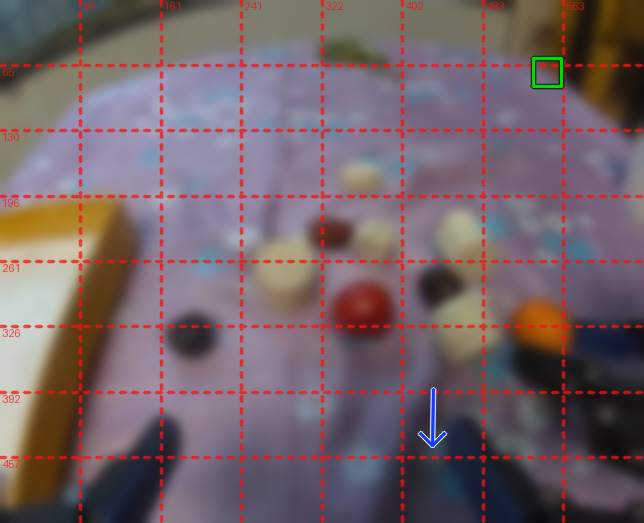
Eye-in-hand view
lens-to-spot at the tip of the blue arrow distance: 14.5 centimetres
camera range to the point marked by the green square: 52.6 centimetres
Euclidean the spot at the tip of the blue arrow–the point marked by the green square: 71.4 centimetres
